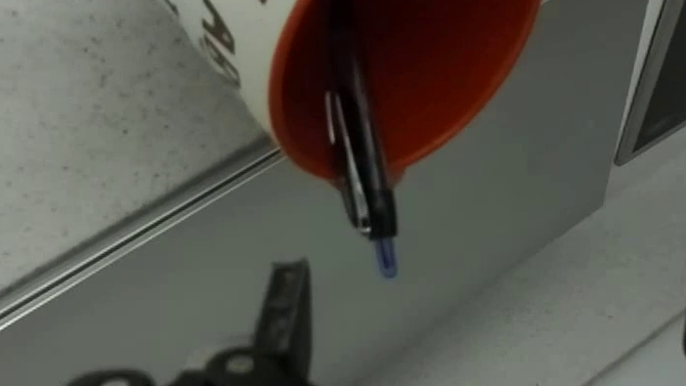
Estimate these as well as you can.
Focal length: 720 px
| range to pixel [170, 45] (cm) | 25.6 |
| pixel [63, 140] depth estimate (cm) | 25.5 |
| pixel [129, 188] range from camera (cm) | 28.7 |
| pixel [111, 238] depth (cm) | 28.8 |
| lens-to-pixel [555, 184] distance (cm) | 46.2 |
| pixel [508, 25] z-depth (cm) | 19.8 |
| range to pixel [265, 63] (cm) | 15.8 |
